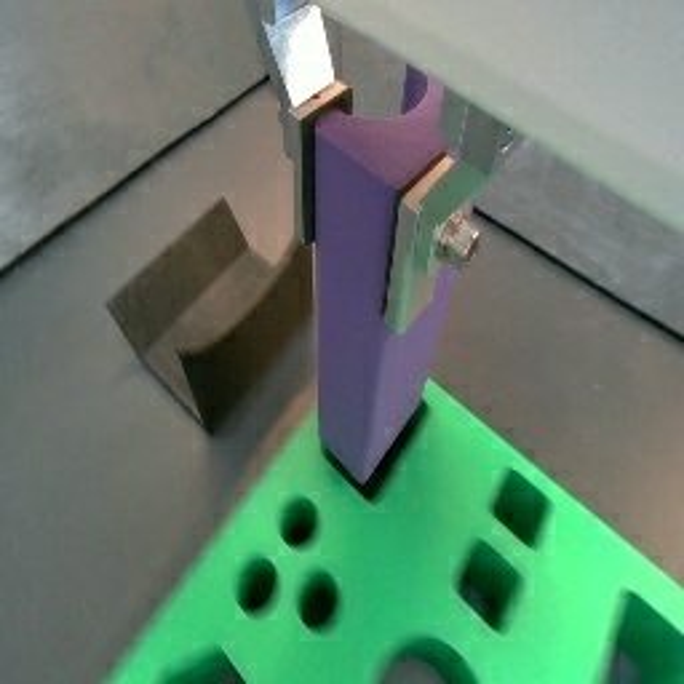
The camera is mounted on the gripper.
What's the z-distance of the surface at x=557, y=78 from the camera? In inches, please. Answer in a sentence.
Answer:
The surface at x=557, y=78 appears at a camera distance of 2.5in.
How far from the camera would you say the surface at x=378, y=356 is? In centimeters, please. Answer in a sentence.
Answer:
The surface at x=378, y=356 lies at roughly 15.9cm from the camera.
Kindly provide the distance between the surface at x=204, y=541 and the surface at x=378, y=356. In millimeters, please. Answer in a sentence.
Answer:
A straight line from the surface at x=204, y=541 to the surface at x=378, y=356 would be 173mm long.
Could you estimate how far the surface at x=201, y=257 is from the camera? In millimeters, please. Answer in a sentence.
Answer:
The depth of the surface at x=201, y=257 is 353mm.
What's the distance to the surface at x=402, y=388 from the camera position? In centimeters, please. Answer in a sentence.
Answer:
The range from the camera to the surface at x=402, y=388 is 20.4cm.
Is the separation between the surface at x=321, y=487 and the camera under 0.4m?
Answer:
yep
